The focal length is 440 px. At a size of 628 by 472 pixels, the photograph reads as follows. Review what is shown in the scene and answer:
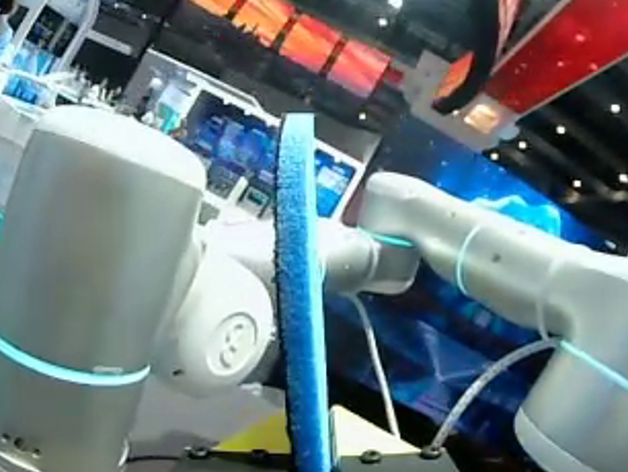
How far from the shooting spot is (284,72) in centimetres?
650.2

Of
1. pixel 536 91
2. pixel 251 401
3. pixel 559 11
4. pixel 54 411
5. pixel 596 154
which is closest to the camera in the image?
pixel 54 411

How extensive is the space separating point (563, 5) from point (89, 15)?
6.014 m

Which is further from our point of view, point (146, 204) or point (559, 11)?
point (559, 11)

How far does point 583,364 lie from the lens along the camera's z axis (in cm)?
26.9

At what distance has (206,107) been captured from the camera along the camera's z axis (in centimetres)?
643.5

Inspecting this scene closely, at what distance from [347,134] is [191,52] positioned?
2.829 meters

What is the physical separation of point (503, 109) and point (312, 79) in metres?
3.114

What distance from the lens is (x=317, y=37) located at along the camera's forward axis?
646.3 cm

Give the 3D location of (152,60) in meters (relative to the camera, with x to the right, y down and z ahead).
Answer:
(-2.575, -2.789, 6.189)

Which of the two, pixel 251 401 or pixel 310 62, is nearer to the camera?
pixel 251 401

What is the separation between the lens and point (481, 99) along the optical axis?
6446 millimetres

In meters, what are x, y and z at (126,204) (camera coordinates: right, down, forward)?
(-0.076, -0.013, 0.165)

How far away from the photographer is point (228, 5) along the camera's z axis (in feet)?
20.408

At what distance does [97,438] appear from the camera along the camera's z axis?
0.567 feet

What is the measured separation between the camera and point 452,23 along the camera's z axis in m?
5.466

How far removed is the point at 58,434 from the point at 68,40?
6389 mm
